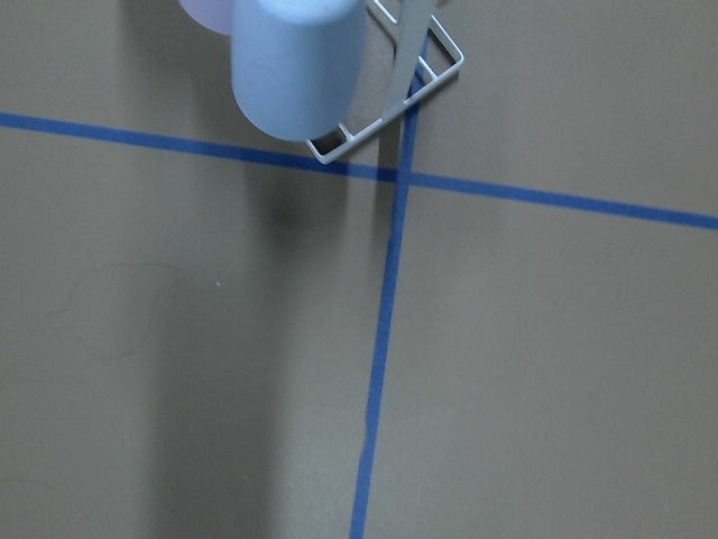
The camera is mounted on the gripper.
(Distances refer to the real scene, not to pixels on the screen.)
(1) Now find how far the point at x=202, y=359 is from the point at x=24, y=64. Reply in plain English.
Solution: A straight line from the point at x=24, y=64 to the point at x=202, y=359 would be 284 millimetres long.
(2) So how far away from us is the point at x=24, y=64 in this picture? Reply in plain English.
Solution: Seen from the camera, the point at x=24, y=64 lies at a depth of 422 millimetres.
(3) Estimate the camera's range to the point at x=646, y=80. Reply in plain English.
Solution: From the viewpoint of this photo, the point at x=646, y=80 is 427 millimetres away.
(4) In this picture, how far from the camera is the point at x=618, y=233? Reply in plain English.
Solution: The point at x=618, y=233 sits 410 millimetres from the camera.
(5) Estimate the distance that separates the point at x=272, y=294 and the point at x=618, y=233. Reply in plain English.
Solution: A string stretched from the point at x=272, y=294 to the point at x=618, y=233 would measure 278 millimetres.
